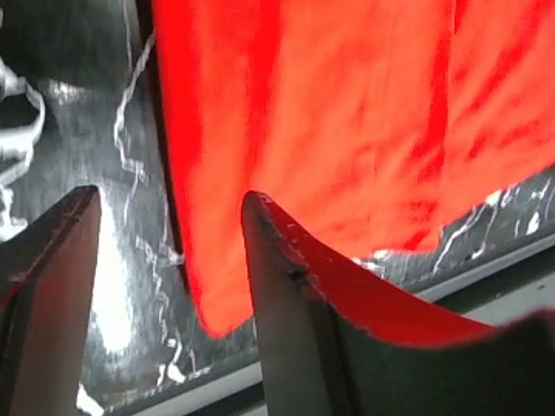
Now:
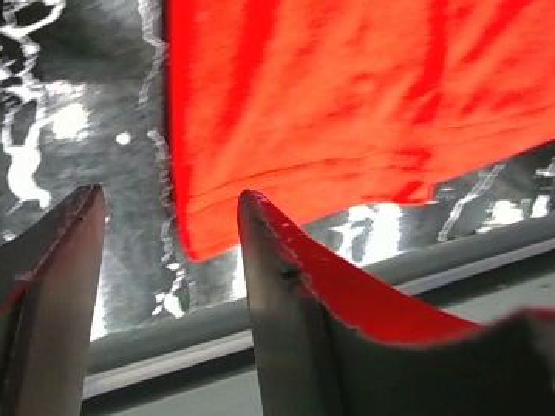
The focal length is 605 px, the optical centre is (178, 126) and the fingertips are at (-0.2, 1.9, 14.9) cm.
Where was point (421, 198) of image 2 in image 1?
[424, 245]
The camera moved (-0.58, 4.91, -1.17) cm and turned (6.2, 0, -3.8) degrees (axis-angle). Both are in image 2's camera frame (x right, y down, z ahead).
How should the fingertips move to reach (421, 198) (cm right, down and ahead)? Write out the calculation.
In image 1: (424, 245)
Lens distortion: small
With the camera's turn undone = (424, 245) rotated by (-6.2, 0, 3.8) degrees = (420, 331)
Disparity in y = 331 - 198 = 133 px
Pixels from centre = 331 - 126 = 205 px
Depth = (focal length * move down - pixels from centre * move ahead) / disparity = (605 * 4.91 - 205 * (-1.17)) / 133 = (2970.55 - (-239.85)) / 133 = 3210.4 / 133 = 24.1 cm
Right of the camera = (x - centre x) * depth / focal length = (421 - 178) * 24.1 / 605 = 9.7 cm
Down from the camera = (y - centre y) * depth / focal length = (198 - 126) * 24.1 / 605 = 2.9 cm
From the fingertips = (right, down, depth) - fingertips = (9.7, 2.9, 24.1) - (-0.2, 1.9, 14.9) = (9.9, 1.0, 9.2) cm
Would the fingertips close on that exact spot? no
